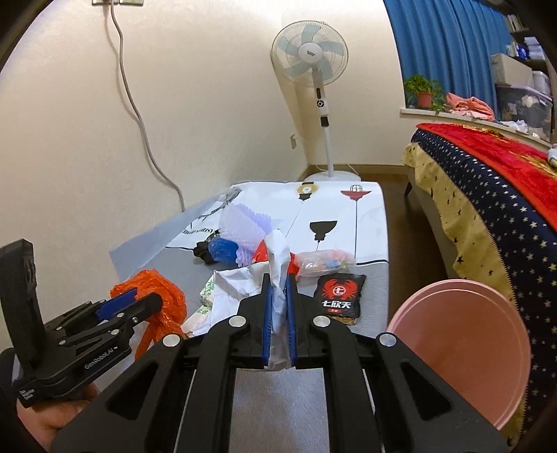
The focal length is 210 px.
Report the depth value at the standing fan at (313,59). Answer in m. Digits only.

0.893

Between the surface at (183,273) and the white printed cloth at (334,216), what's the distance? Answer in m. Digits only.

0.328

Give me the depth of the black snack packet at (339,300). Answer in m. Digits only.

0.261

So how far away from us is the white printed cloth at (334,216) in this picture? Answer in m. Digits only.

0.443

